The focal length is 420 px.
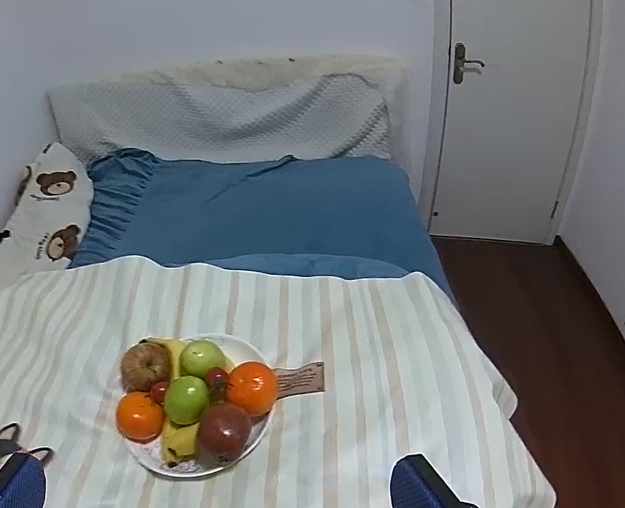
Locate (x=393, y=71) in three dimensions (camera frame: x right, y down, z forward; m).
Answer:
(0.347, -0.731, 1.580)

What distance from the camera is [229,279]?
647 millimetres

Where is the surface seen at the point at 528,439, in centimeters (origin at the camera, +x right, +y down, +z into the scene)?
(75.9, 55.8, 120.3)

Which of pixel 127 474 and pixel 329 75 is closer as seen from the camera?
pixel 127 474

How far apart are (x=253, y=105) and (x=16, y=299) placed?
125.5 centimetres

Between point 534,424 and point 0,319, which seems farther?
point 534,424

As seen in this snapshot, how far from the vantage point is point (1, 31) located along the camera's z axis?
1.137m

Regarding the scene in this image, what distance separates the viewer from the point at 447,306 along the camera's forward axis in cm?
61.0

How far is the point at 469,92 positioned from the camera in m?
1.674

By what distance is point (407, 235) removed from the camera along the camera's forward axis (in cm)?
130.0

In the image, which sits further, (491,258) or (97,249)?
(491,258)

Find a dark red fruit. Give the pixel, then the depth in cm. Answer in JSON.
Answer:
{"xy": [223, 428], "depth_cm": 39.4}

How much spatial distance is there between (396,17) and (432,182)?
766 millimetres

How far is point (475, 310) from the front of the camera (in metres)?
1.676

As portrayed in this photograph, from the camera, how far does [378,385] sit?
480mm

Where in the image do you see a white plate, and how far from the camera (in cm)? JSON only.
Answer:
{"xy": [185, 468], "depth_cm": 42.3}

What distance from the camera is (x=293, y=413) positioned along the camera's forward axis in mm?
466

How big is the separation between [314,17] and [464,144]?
836 millimetres

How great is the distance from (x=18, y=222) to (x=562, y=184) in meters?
2.409
